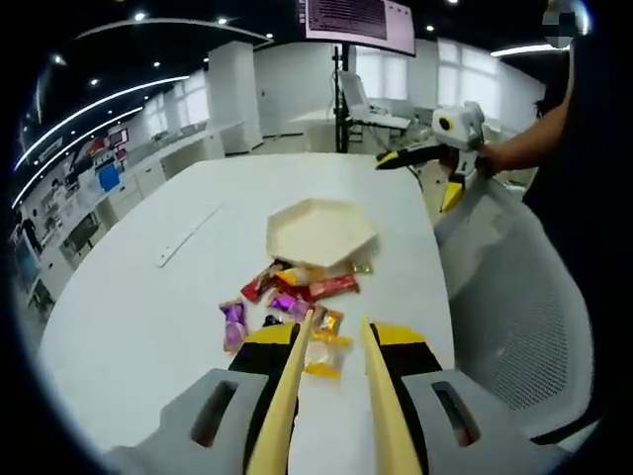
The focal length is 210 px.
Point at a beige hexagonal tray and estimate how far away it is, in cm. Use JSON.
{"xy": [315, 232], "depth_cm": 42.7}
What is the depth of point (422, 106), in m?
3.593
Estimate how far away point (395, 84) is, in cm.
346.2
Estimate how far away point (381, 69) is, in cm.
331.9
